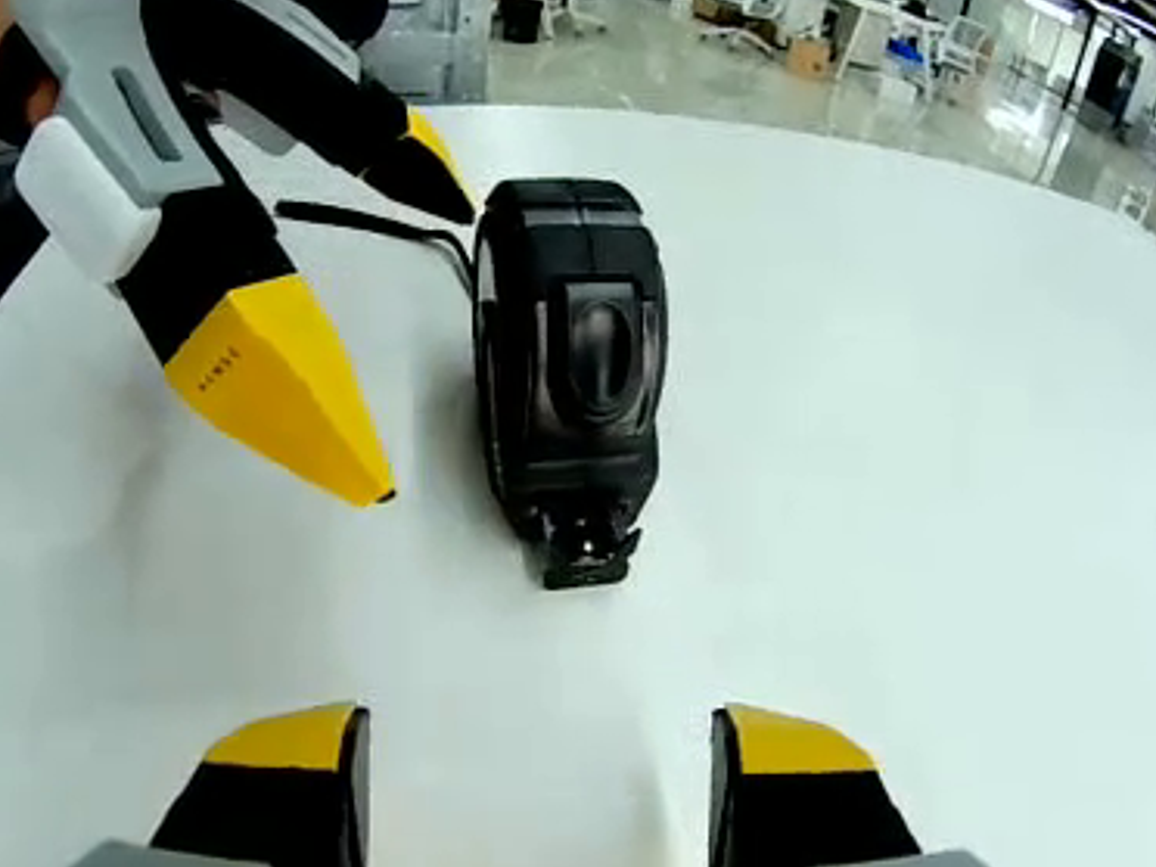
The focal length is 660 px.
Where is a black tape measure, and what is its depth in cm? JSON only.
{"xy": [570, 268], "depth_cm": 14.8}
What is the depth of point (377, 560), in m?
0.168
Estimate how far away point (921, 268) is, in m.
0.327
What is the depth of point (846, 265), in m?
0.315
